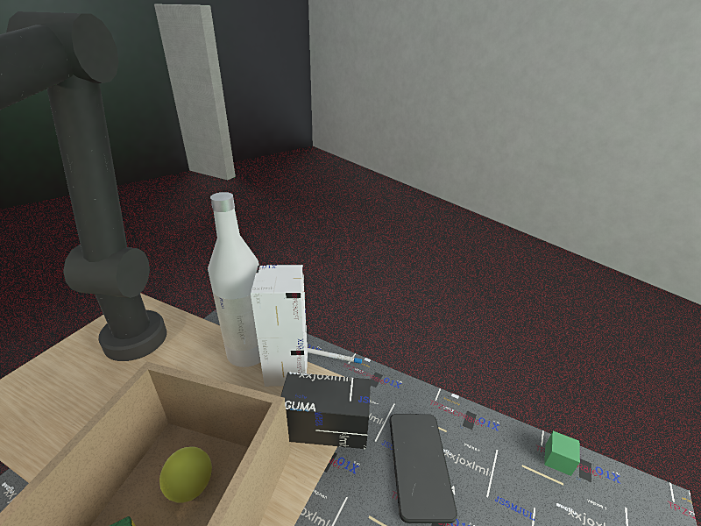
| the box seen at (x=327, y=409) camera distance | 50.4 cm |
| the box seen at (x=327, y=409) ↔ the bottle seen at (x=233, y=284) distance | 22.4 cm |
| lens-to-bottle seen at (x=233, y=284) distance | 56.1 cm |
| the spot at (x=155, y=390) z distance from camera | 51.9 cm |
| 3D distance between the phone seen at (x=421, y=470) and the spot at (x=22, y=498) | 43.7 cm |
